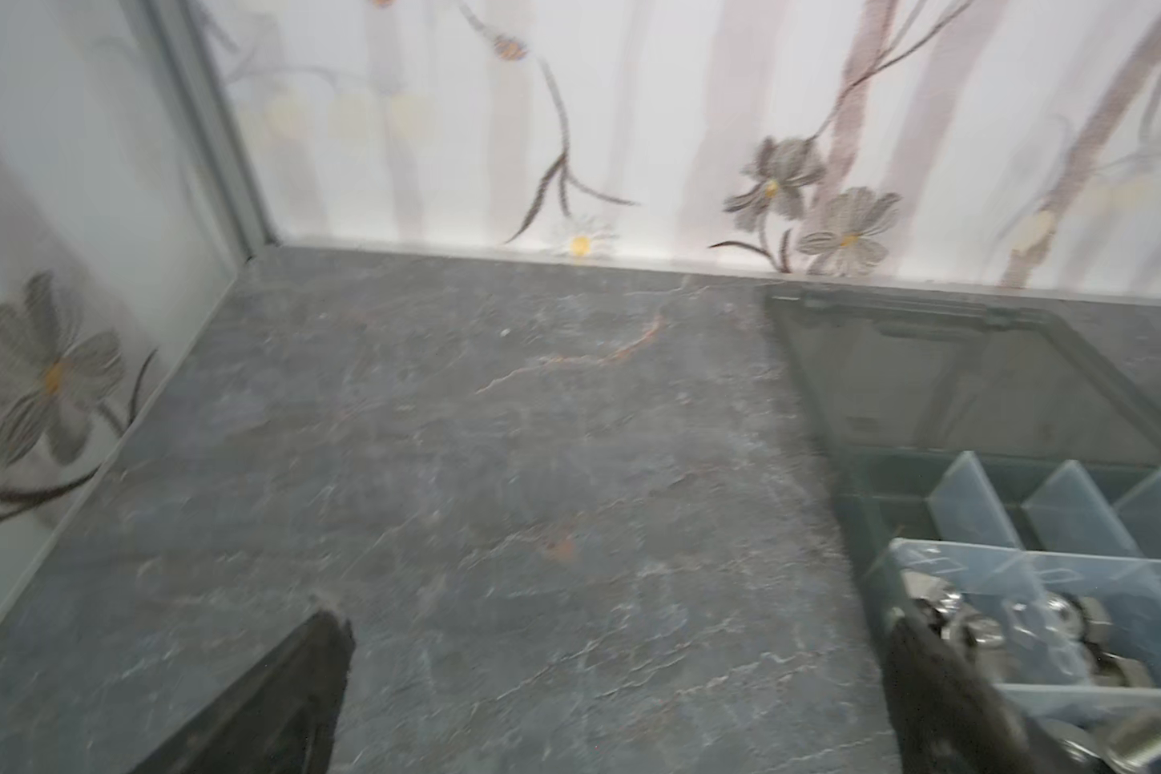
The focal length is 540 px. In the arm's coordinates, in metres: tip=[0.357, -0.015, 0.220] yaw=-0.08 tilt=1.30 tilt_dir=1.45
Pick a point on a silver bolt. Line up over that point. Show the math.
Silver bolt: at (1154, 729)
Where the gripper would land: below the image
Error right in the image ~ 0.290 m
Error up in the image ~ 0.032 m
Image right, in the arm's axes = (cos(yaw), sin(yaw)) = (cos(-0.08), sin(-0.08)) = (0.997, -0.080)
Image up, in the arm's axes = (-sin(yaw), cos(yaw)) = (0.080, 0.997)
Move = error right * image right + error up * image up = 0.290 * (0.997, -0.080) + 0.032 * (0.080, 0.997) = (0.292, 0.009) m
New position = tip + move = (0.357, -0.015) + (0.292, 0.009) = (0.649, -0.006) m
Distance to move = sqrt(0.292**2 + 0.009**2) = 0.292 m
Lined up before the move (within 0.02 m)? 0.292 >= 0.02, so no
